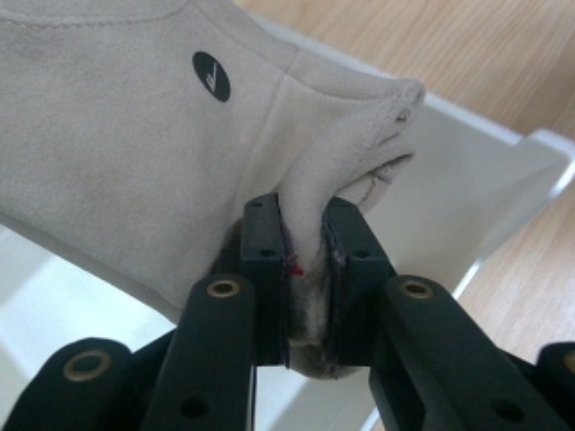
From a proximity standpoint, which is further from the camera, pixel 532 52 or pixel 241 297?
pixel 532 52

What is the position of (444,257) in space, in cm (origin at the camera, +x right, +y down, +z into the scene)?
(9.9, 2.7, 25.3)

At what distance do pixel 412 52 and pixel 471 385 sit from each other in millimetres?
334

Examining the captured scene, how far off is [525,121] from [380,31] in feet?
0.466

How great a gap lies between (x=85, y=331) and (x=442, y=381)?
259mm

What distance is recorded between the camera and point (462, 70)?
32.0 centimetres

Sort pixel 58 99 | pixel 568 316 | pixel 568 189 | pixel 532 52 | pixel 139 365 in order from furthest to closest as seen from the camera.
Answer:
pixel 532 52, pixel 568 189, pixel 568 316, pixel 58 99, pixel 139 365

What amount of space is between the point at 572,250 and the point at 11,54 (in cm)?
29.3

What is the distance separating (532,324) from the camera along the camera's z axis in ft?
0.757

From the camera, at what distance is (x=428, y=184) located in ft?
0.912

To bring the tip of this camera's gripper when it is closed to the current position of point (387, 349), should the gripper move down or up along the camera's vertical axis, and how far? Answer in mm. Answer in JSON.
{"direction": "down", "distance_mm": 18}

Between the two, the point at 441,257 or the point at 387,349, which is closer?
the point at 387,349

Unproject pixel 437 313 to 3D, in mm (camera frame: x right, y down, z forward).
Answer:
(24, 16, 66)

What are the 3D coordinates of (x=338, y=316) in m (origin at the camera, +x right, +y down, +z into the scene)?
(0.010, 0.020, 0.079)

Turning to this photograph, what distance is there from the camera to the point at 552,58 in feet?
1.043

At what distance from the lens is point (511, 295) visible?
0.239 m

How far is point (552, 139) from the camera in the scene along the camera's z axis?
0.938 feet

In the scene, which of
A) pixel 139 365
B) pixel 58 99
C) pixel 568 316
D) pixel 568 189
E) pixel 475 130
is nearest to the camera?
pixel 139 365

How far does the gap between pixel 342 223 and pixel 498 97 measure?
275mm

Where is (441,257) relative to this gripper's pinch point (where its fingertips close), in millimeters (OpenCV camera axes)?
(94, 20, 140)

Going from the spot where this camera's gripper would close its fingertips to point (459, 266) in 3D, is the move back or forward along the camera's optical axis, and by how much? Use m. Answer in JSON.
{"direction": "forward", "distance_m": 0.137}

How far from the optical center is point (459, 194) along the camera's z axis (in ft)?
0.893

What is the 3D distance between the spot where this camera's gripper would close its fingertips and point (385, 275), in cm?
4.0

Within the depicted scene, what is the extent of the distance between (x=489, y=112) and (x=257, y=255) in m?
0.286

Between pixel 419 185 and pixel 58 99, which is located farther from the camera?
pixel 419 185

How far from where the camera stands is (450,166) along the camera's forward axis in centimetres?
28.3

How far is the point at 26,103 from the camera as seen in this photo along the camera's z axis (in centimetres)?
8.1
